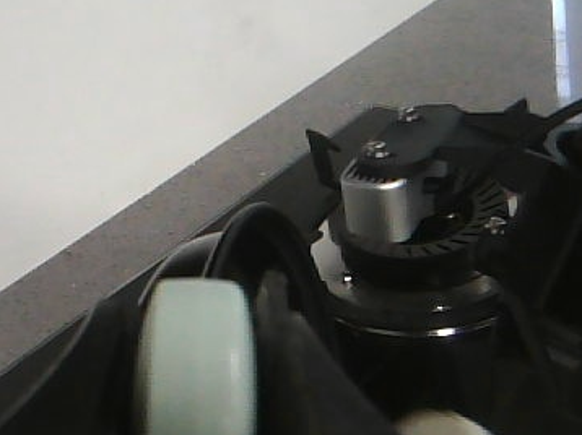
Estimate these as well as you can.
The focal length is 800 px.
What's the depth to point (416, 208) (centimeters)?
29.3 centimeters

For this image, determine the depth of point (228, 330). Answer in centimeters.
10.3 centimeters

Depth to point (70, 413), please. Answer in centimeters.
8.5 centimeters

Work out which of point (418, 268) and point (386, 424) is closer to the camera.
point (386, 424)

